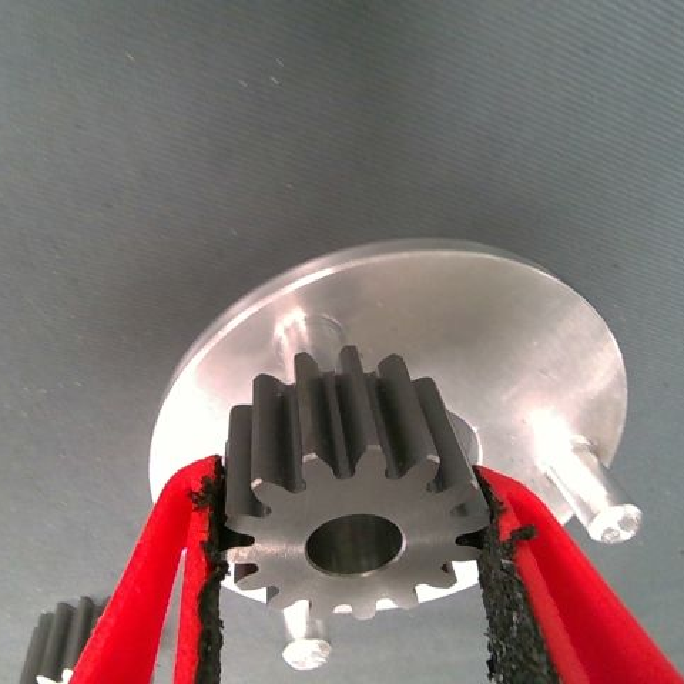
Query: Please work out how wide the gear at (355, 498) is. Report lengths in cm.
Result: 3.7 cm
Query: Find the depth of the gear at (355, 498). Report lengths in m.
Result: 0.080 m
